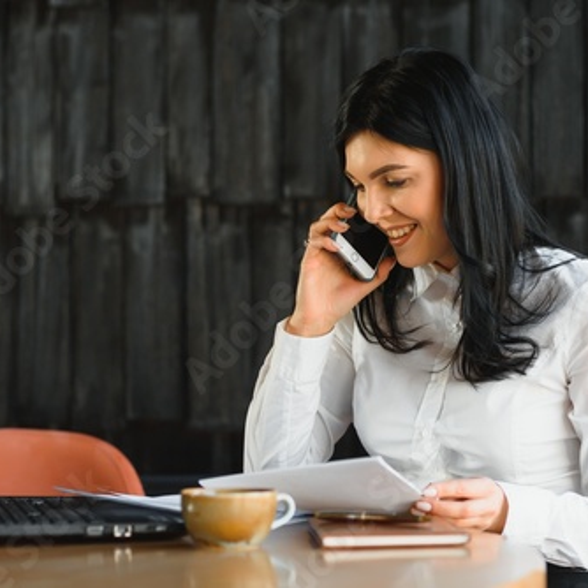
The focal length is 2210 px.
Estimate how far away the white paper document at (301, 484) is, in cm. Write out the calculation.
Edge pixels: (198, 482), (416, 486)
Actual size ≈ 23.8 cm
Apparent size = √((416 − 198)² + (486 − 482)²) = 218 px
Distance from the camera = focal length × actual size ÷ apparent size = 2210 × 23.8 ÷ 218 = 241.3 cm
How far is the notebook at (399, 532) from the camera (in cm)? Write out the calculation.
Edge pixels: (309, 533), (470, 536)
Actual size ≈ 16.9 cm
Apparent size = √((470 − 309)² + (536 − 533)²) = 161 px
Distance from the camera = focal length × actual size ÷ apparent size = 2210 × 16.9 ÷ 161 = 232.0 cm
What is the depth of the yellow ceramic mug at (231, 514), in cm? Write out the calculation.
Edge pixels: (181, 511), (294, 514)
Actual size ≈ 11.8 cm
Apparent size = √((294 − 181)² + (514 − 511)²) = 113 px
Distance from the camera = focal length × actual size ÷ apparent size = 2210 × 11.8 ÷ 113 = 230.8 cm
